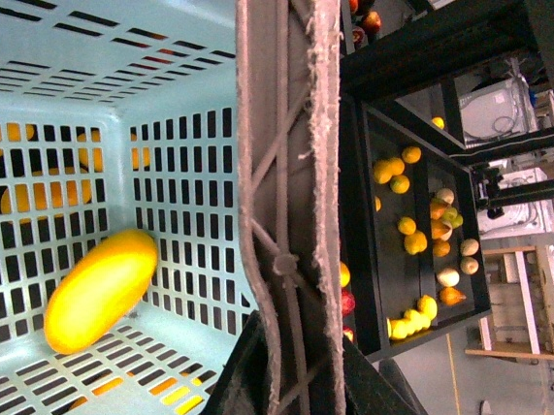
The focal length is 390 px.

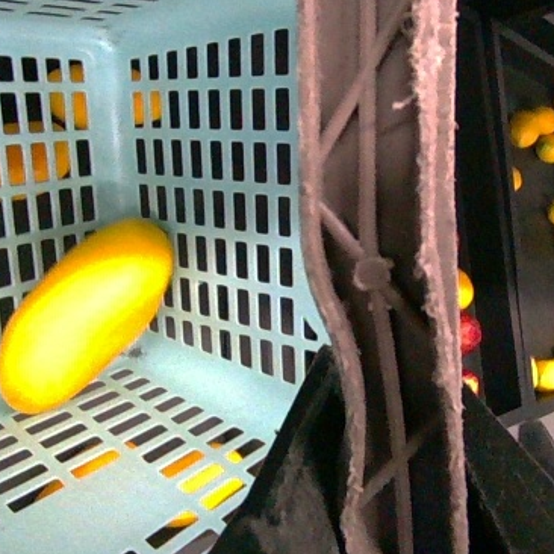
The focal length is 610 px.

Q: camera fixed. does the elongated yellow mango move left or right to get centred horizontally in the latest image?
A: right
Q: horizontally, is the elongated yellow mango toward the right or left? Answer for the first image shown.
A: left
